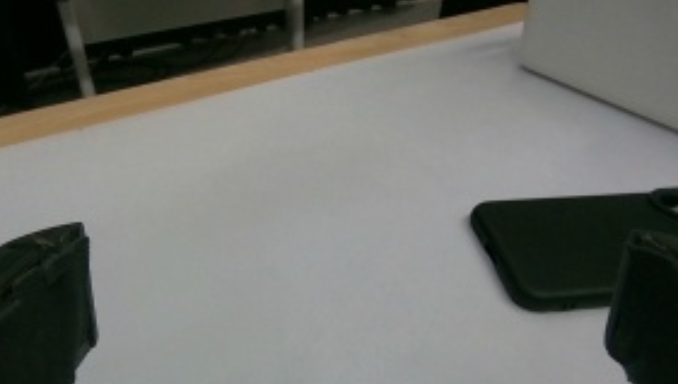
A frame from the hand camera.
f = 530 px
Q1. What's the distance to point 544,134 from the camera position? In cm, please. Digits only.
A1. 39.0

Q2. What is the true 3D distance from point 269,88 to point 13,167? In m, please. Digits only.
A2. 0.201

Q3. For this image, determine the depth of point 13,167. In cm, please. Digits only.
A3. 32.7

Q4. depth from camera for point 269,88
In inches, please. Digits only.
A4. 17.2

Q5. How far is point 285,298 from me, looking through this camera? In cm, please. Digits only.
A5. 24.7

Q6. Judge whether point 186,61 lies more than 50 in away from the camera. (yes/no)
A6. Yes

